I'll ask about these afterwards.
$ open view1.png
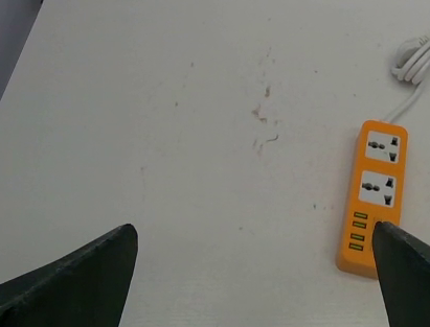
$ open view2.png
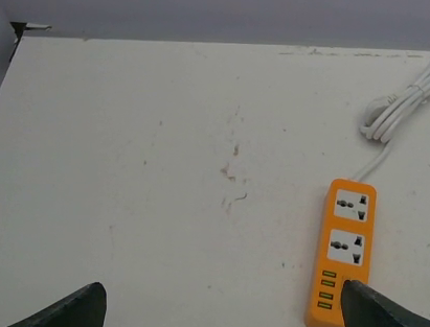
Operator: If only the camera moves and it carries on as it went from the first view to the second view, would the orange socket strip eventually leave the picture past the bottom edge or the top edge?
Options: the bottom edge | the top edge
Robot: the bottom edge
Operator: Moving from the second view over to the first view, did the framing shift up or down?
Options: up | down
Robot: down
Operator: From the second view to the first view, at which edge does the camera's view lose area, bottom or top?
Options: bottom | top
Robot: top
